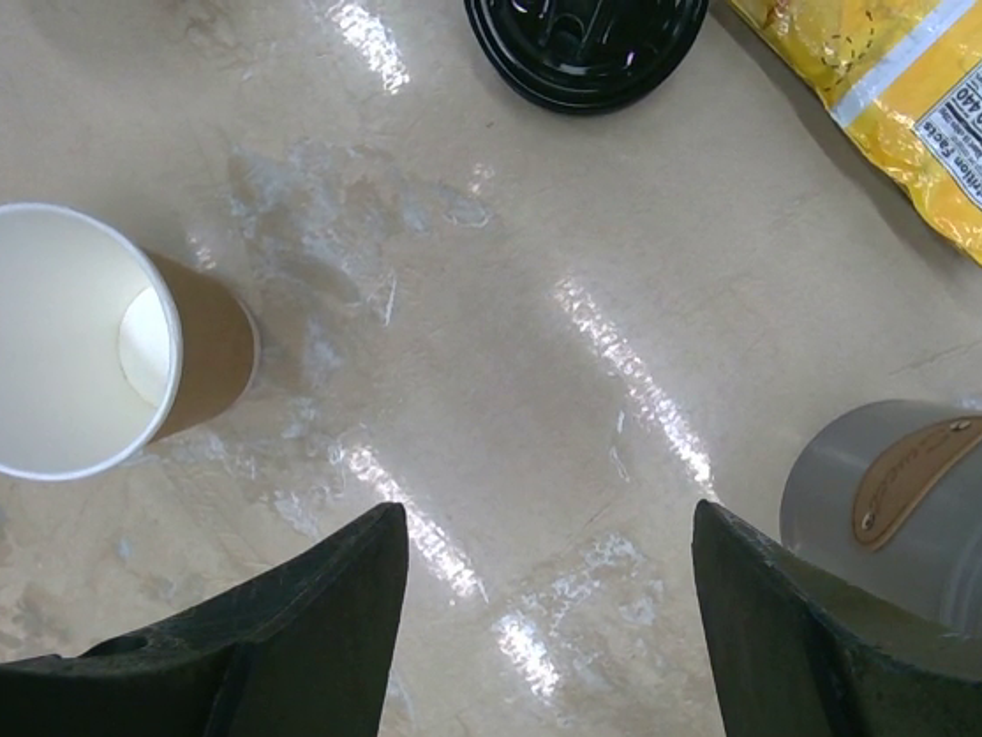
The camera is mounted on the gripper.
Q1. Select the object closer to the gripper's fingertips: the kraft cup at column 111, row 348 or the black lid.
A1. the black lid

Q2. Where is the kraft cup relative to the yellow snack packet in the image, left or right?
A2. left

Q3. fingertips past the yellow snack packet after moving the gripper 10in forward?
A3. yes

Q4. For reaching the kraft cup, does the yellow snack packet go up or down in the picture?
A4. down

